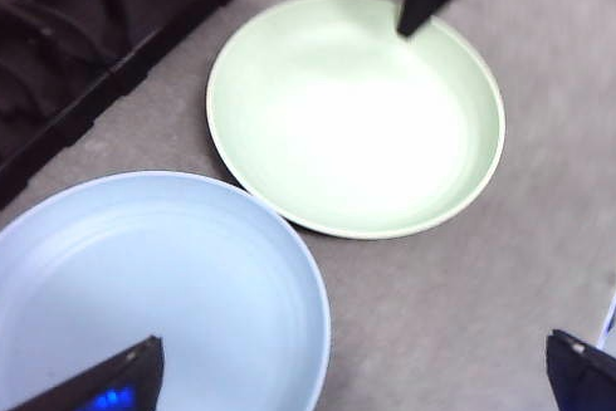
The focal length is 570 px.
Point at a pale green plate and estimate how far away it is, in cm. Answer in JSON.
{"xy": [365, 130], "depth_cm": 40.7}
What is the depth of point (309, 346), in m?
0.317
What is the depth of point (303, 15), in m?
0.432
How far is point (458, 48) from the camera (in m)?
0.442
